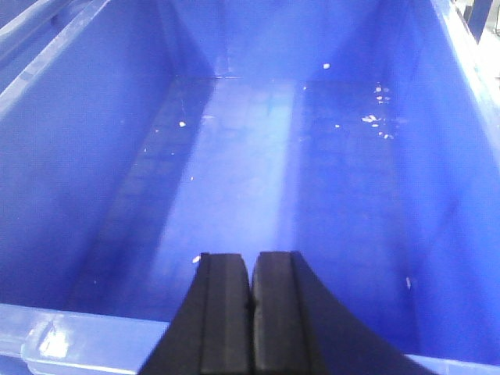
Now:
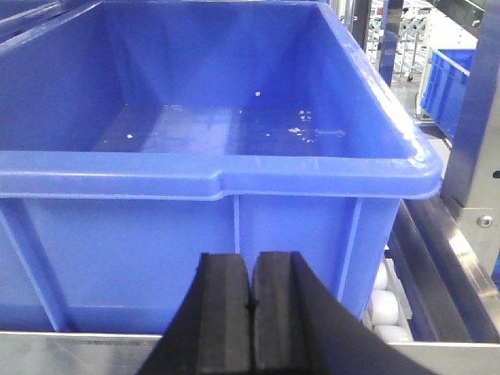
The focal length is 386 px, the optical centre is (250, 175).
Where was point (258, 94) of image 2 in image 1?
[326, 66]
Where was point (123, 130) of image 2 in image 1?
[174, 115]
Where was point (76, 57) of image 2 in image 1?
[121, 44]
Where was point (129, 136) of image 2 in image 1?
[181, 124]
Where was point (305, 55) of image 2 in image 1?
[391, 23]
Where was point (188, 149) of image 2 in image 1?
[246, 145]
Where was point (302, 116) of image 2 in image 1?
[379, 96]
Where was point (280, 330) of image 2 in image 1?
on the gripper
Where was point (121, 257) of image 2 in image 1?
out of view
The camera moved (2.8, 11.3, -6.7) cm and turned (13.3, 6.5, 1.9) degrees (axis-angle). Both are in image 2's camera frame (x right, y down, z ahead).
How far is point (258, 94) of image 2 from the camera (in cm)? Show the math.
Same point in image 1: (326, 66)
Lens distortion: small
Without the rotation = (326, 66) rotated by (-13.3, -6.5, -1.9) degrees = (277, 158)
Shift in y = 158 - 94 = 64 px
Pixels from centre = 158 - 175 = -17 px
Depth = (focal length × move down - pixels from centre × move ahead) / shift = (386 × 11.3 - (-17) × (-6.7)) / 64 = (4361.8 - 113.9) / 64 = 4247.9 / 64 = 66.4 cm
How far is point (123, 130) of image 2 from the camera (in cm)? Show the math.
Same point in image 1: (174, 115)
Lens distortion: small
Without the rotation = (174, 115) rotated by (-13.3, -6.5, -1.9) degrees = (127, 208)
Shift in y = 208 - 130 = 78 px
Pixels from centre = 208 - 175 = 33 px
Depth = (focal length × move down - pixels from centre × move ahead) / shift = (386 × 11.3 - 33 × (-6.7)) / 78 = (4361.8 - (-221.1)) / 78 = 4582.9 / 78 = 58.8 cm
